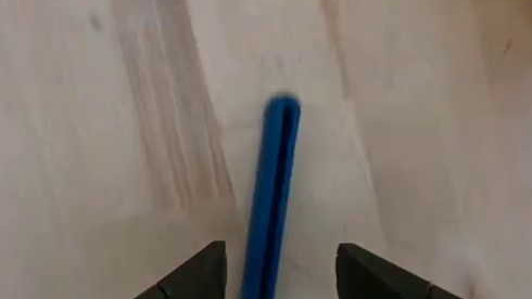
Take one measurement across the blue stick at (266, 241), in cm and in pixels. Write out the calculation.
True span ≈ 1.1 cm
Edges: (248, 239), (281, 243)
Span in pixels = √((281 - 248)² + (243 - 239)²) = 33 px
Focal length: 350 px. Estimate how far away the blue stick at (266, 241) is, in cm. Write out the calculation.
Depth = focal length · true span / span in pixels = 350 · 1.1 / 33 = 11.7 cm
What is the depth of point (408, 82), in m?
0.12
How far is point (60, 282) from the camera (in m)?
0.12
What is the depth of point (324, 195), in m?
0.12
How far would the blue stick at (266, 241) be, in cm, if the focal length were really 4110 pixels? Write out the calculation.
Depth = focal length · true span / span in pixels = 4110 · 1.1 / 33 = 137.0 cm
